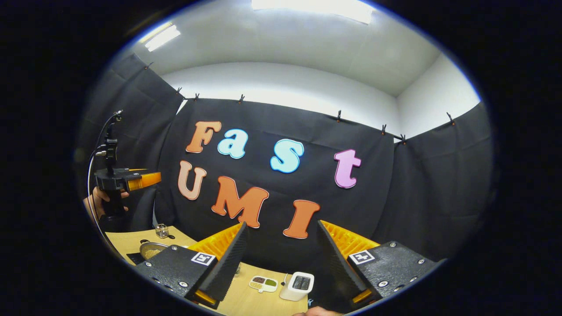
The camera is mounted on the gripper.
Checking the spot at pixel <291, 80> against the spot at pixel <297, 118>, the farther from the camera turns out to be the spot at pixel <291, 80>.
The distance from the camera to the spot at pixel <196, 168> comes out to 88.5 centimeters.
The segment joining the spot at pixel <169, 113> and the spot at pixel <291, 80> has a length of 162.1 centimeters.
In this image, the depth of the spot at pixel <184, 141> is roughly 95.7 centimeters.
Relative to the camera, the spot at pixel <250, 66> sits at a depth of 178.7 centimeters.
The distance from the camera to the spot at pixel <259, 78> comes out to 173.1 centimeters.
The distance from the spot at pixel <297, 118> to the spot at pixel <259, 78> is 145.6 centimeters.
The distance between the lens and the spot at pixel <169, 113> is 91.8 centimeters.
